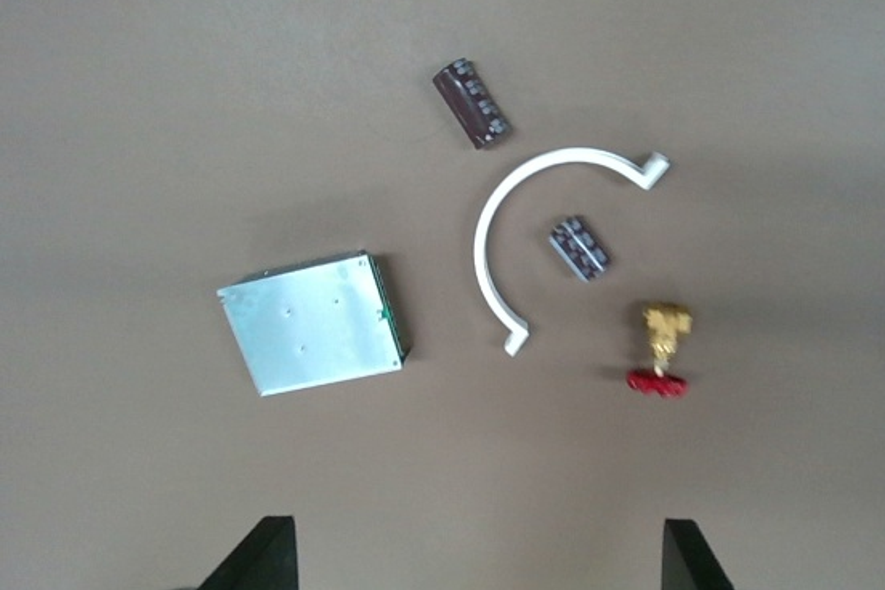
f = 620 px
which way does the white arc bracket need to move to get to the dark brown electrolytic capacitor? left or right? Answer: Left.
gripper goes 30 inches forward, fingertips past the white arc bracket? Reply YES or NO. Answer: YES.
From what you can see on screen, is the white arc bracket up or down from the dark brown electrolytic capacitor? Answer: Down.
